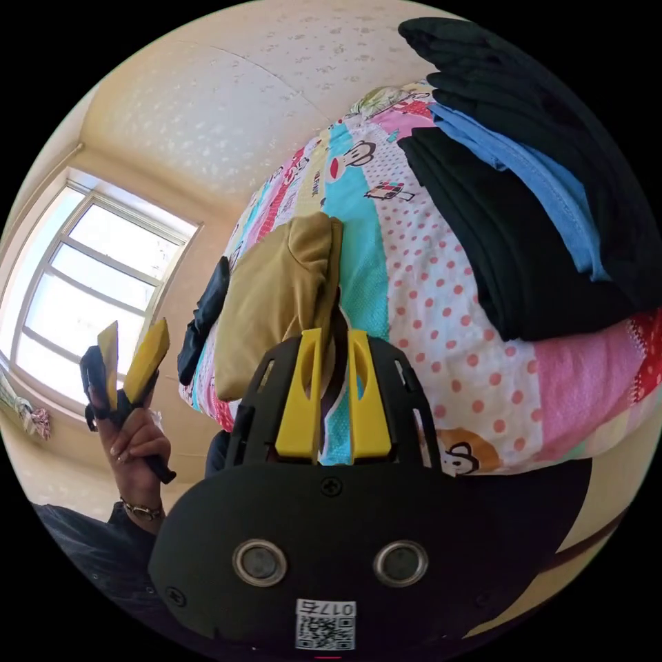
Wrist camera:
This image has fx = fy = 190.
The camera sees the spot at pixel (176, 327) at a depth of 124.9 centimetres.
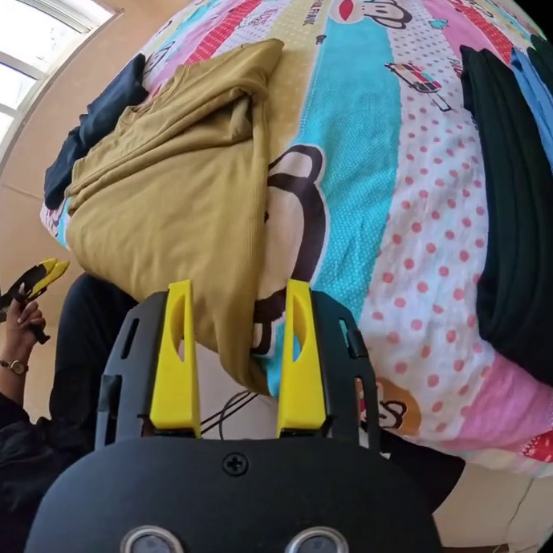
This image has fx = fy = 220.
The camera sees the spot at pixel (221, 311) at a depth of 19.5 centimetres.
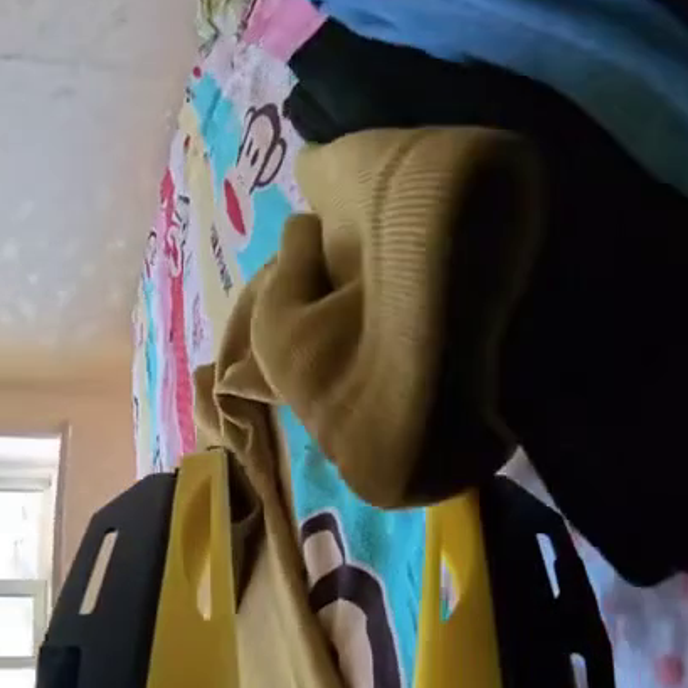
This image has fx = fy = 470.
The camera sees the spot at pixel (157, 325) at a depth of 130.1 centimetres.
